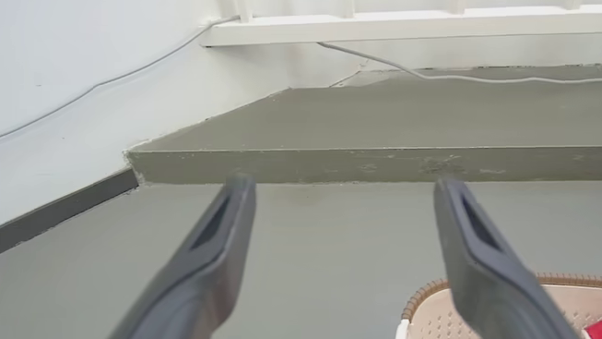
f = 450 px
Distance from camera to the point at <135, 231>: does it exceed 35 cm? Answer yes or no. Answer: Yes.
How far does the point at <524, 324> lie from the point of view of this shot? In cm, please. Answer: The point at <524, 324> appears at a camera distance of 6.7 cm.
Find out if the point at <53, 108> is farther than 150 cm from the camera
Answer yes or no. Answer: No.
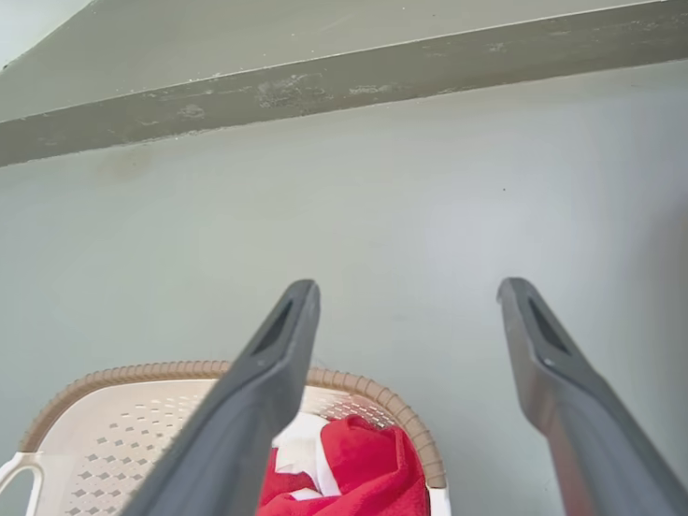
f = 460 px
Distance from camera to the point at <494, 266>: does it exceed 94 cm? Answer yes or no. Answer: No.
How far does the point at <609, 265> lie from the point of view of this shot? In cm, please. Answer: The point at <609, 265> appears at a camera distance of 35.1 cm.
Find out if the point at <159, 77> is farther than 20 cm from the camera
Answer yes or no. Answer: Yes.
